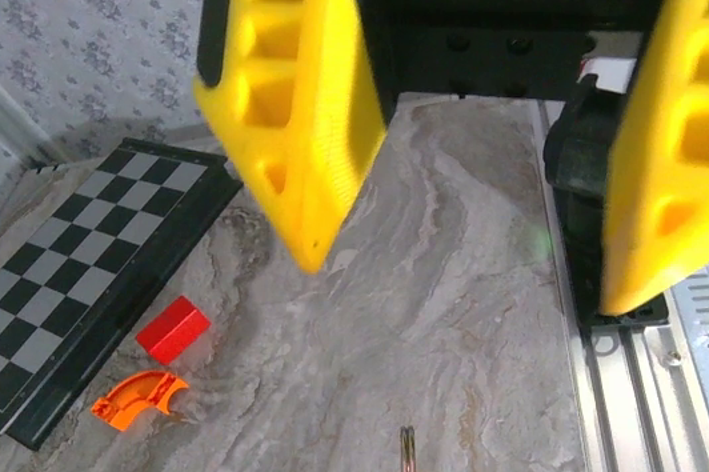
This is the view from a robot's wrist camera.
[INFO] width of the red block at column 181, row 324: 39 mm
[INFO] the red block at column 181, row 324 length estimate: 59 mm
[INFO] camera range to the red block at column 181, row 324: 493 mm
